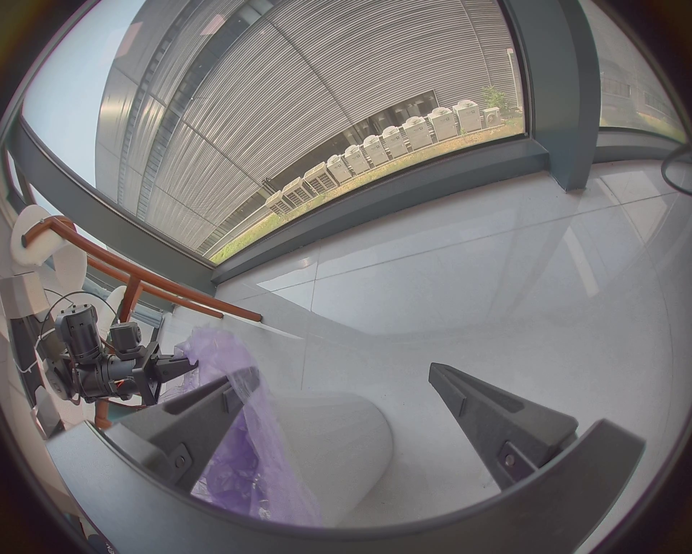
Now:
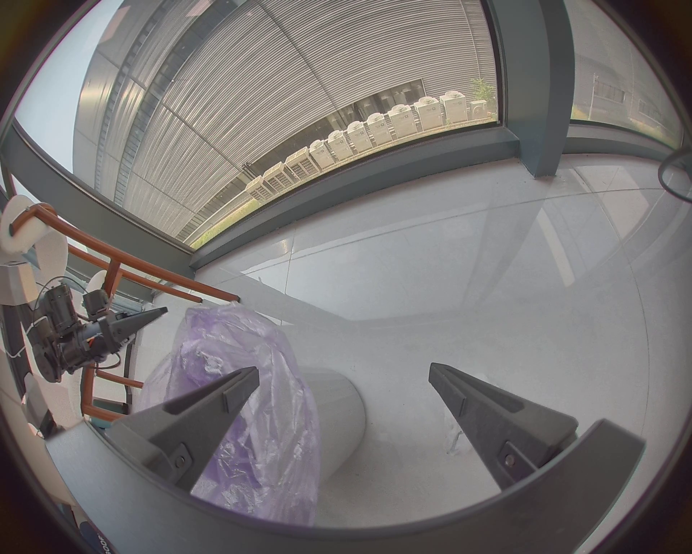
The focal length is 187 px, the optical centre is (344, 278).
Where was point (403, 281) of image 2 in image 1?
[433, 301]
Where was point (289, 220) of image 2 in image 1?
[313, 237]
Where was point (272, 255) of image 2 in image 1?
[296, 273]
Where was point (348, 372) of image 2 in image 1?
[376, 394]
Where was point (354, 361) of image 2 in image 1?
[383, 384]
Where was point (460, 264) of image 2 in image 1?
[491, 284]
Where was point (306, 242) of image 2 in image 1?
[331, 260]
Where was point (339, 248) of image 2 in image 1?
[365, 267]
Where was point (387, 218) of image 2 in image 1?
[414, 235]
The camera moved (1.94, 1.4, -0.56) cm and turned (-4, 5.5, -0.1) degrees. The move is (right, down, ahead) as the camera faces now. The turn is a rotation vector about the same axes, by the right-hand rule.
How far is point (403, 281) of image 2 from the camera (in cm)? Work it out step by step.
Same point in image 1: (433, 301)
Lens distortion: small
Corrected for the turn = (433, 301) rotated by (4, -5.5, 0.1) degrees = (411, 287)
Disparity in x = 411 - 403 = 8 px, too small to triangulate
Depth ≈ 33.3 cm
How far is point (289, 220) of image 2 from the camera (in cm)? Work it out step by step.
Same point in image 1: (313, 237)
Lens distortion: small
Corrected for the turn = (313, 237) rotated by (4, -5.5, 0.1) degrees = (294, 222)
Disparity in x = 294 - 289 = 5 px, too small to triangulate
Depth ≈ 56.5 cm
